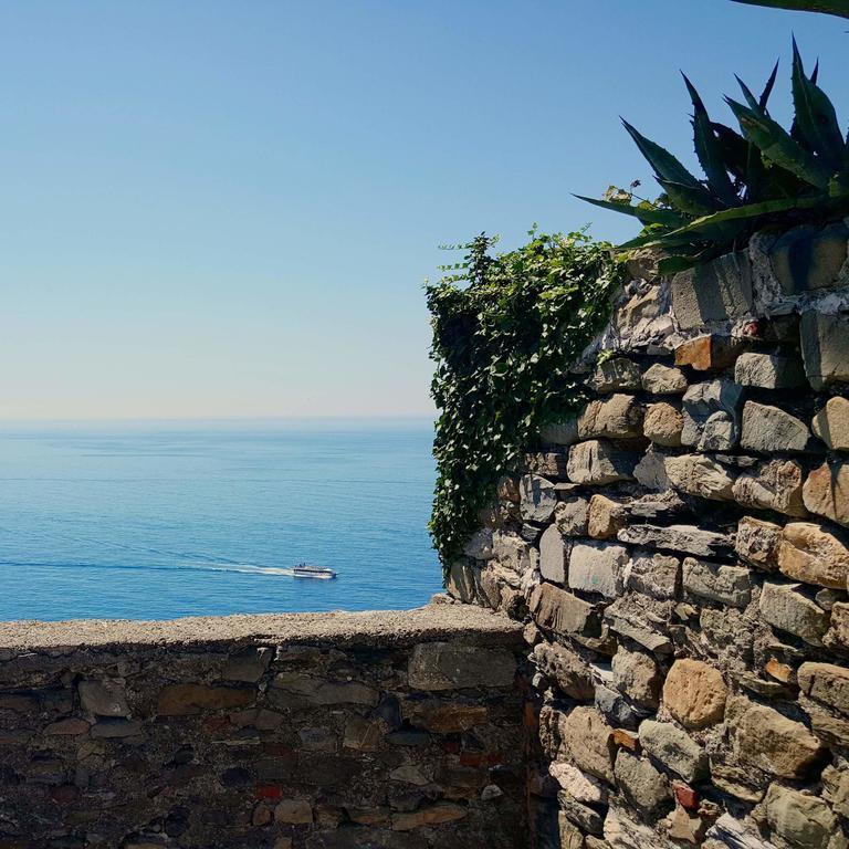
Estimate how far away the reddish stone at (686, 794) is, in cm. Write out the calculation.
Edges: (672, 787), (698, 806)
Actual size ~ 10.4 cm
Size in the image = sqrt((698 - 672)**2 + (806 - 787)**2) = 32 px
Focal length ~ 910 px
Depth = focal length * actual size / size in the image = 910 * 10.4 / 32 = 295.8 cm
